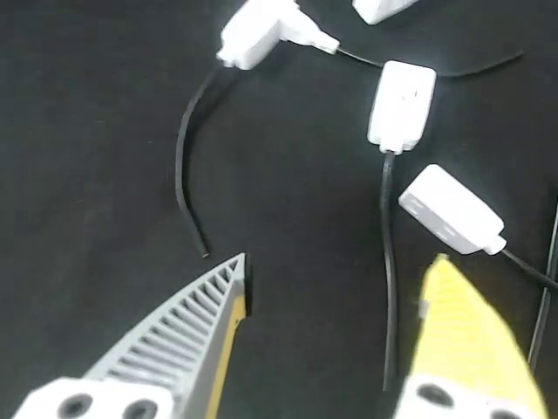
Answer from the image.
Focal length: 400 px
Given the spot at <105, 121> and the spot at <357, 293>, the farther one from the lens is the spot at <105, 121>.
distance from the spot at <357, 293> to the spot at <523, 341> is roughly 0.091 metres
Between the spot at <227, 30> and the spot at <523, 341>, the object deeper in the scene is the spot at <227, 30>.
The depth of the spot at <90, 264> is 0.234 metres.
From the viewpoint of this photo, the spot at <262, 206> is 0.239 metres away.
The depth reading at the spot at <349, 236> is 0.232 metres.
